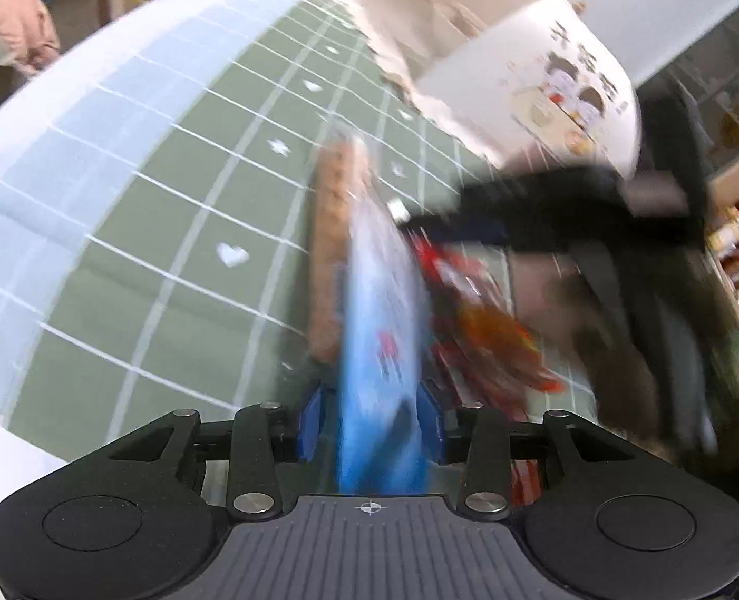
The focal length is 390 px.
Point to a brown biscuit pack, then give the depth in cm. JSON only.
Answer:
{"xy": [333, 241], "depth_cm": 20.4}

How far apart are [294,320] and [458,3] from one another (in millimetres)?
703

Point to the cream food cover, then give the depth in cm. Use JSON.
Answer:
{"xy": [504, 50], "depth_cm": 38.4}

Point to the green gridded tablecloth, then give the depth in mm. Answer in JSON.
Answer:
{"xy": [146, 241], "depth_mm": 168}

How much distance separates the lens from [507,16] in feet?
1.205

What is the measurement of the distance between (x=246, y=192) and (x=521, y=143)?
37.2 cm

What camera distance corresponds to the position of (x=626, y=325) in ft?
0.542

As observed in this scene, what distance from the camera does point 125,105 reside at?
189 millimetres

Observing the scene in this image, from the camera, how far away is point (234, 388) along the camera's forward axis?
0.540 ft

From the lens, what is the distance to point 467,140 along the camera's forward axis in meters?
0.422

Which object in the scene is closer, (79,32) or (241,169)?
(241,169)

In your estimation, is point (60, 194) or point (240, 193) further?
point (240, 193)

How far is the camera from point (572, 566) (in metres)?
0.042

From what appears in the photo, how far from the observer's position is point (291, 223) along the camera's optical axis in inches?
8.88

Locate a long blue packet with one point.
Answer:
[379,325]

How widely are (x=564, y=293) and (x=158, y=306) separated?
0.206 meters

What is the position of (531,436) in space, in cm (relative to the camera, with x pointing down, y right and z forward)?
(3.5, 4.1, 8.9)

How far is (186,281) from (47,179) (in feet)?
0.324

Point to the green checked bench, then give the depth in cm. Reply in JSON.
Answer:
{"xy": [119, 241], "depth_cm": 15.9}

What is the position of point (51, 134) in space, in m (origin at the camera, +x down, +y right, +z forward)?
(-0.092, -0.179, 0.153)

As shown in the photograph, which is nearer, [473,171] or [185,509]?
[185,509]

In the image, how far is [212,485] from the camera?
0.452ft
